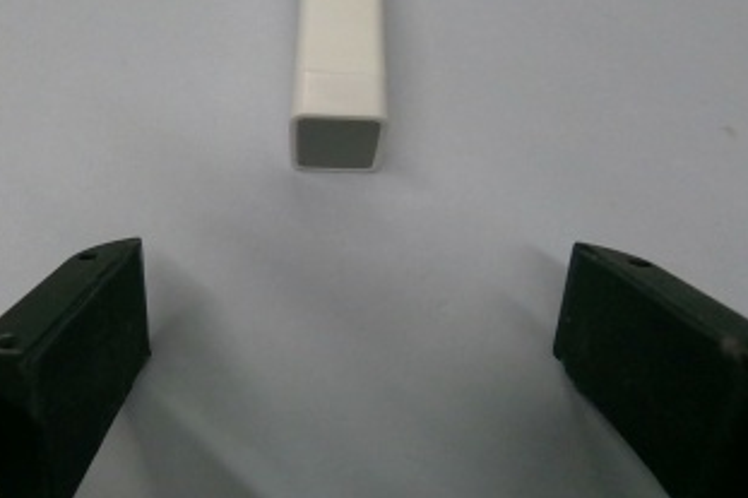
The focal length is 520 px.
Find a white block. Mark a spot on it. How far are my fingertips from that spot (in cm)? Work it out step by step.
Where the fingertips would meet: pixel (341, 258), depth ≈ 11.2 cm
White block: pixel (340, 54), depth ≈ 11.1 cm
Forward = object depth - fingertip depth = 11.1 - 11.2 = -0.1 cm
Right of the fingertips ≈ 0.0 cm
Down from the fingertips ≈ -4.3 cm
Total distance = √(forward² + right² + down²) = √((-0.1)² + 0.0² + (-4.3)²) = 4.3 cm
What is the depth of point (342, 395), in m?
0.098
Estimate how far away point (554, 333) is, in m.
0.104
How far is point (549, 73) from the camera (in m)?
0.136
